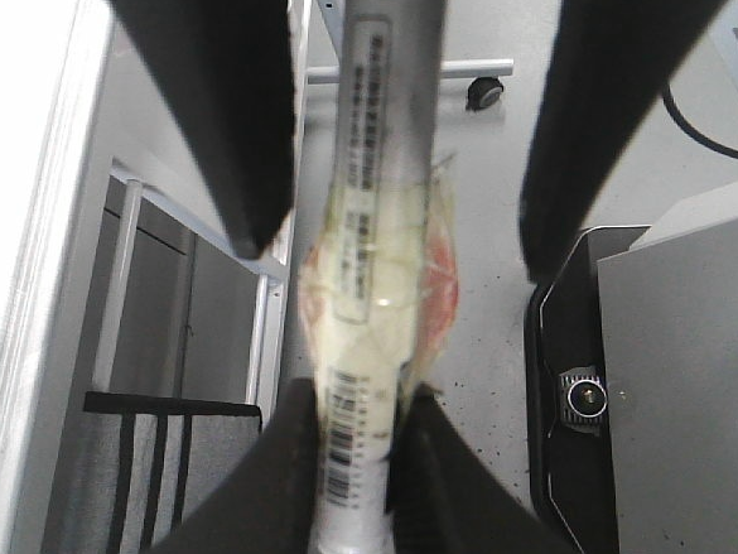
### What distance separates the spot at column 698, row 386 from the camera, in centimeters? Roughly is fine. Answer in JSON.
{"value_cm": 61}

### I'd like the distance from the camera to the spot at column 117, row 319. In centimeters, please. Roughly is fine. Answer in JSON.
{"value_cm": 38}

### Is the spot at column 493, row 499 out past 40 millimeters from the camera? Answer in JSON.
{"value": true}

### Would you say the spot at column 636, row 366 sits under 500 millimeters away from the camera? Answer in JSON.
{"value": false}

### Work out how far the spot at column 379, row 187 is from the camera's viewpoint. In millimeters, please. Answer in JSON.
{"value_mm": 87}

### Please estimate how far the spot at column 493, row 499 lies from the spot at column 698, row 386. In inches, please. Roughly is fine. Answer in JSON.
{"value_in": 24}

